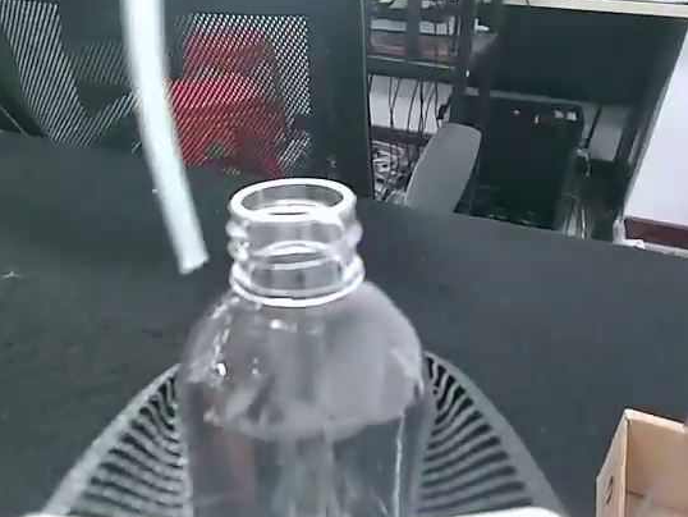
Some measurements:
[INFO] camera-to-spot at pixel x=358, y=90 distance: 0.547 metres
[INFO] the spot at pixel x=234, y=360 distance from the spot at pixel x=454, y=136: 0.729 metres
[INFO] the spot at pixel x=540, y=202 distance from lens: 1.631 metres
